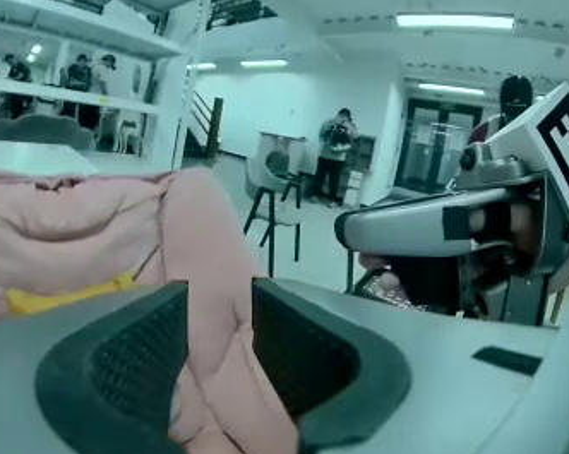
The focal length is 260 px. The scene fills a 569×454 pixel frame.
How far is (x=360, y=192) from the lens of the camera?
470.8 centimetres

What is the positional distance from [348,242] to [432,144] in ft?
19.91

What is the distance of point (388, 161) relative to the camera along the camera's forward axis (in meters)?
5.10

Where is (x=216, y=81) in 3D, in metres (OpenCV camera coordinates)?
(-1.439, -3.240, 5.056)

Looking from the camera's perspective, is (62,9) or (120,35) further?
(120,35)

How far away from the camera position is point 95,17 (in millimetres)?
797

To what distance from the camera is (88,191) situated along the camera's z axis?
356 millimetres

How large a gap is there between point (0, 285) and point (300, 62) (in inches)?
211.62

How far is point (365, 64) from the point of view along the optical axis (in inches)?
161.28

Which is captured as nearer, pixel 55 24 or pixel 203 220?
pixel 203 220

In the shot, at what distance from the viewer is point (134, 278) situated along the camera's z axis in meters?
0.43

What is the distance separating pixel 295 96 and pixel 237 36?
1628mm

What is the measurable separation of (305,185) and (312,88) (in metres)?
1.88

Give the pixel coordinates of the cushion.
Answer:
[71,297]

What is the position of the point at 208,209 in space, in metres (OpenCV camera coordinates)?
(-0.152, -0.031, 0.513)

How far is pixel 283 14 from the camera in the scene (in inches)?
103.77

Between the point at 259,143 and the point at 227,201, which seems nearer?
the point at 227,201

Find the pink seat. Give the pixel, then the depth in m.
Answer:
(19, 242), 0.259 m

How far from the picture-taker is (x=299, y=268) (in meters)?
2.33
